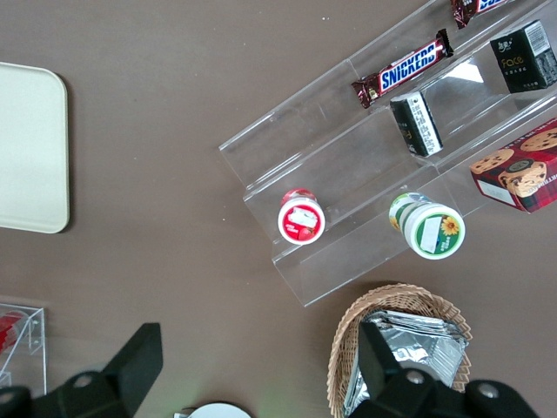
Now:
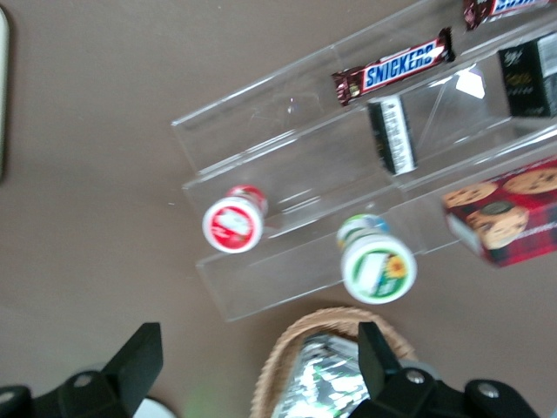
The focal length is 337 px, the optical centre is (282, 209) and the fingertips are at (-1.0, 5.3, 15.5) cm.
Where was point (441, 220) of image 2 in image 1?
[472, 186]
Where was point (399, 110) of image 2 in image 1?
[421, 103]
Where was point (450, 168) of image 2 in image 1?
[469, 143]
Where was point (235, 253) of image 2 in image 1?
[306, 244]
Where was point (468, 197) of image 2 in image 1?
[493, 162]
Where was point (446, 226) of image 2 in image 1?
[478, 190]
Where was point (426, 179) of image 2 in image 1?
[452, 156]
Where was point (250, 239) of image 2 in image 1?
[317, 229]
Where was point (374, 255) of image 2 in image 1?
[431, 219]
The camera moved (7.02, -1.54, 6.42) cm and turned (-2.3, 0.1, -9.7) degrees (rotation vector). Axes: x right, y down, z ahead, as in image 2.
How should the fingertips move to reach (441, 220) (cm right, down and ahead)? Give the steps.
In image 1: (472, 186)
Lens distortion: small
With the camera's turn undone = (472, 186) rotated by (2.3, -0.1, 9.7) degrees = (474, 205)
Parallax in x = 474 − 441 = 33 px
Pixels from centre = 474 − 282 = 192 px
Depth = (focal length × move right − pixels from centre × move ahead) / parallax = (337 × 7.02 − 192 × 6.42) / 33 = (2365.74 − 1232.64) / 33 = 1133.1 / 33 = 34.3 cm
Right of the camera = (x − centre x) × depth / focal length = (441 − 282) × 34.3 / 337 = 16.2 cm
Down from the camera = (y − centre y) × depth / focal length = (220 − 209) × 34.3 / 337 = 1.1 cm
Offset = (right, down, depth) − fingertips = (16.2, 1.1, 34.3) − (-1.0, 5.3, 15.5) = (17.2, -4.2, 18.8) cm
If I closed now, would that point be between the fingertips? no
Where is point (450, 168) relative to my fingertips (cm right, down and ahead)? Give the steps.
In image 1: (469, 143)
Lens distortion: small, but the shift is too small to rely on once the turn is undone
Depth ≈ 32.5 cm
Right of the camera = (x − centre x) × depth / focal length = (450 − 282) × 32.5 / 337 = 16.2 cm
Down from the camera = (y − centre y) × depth / focal length = (168 − 209) × 32.5 / 337 = -4.0 cm
Offset = (right, down, depth) − fingertips = (16.2, -4.0, 32.5) − (-1.0, 5.3, 15.5) = (17.2, -9.3, 17.0) cm
If I closed now, would that point be between the fingertips? no
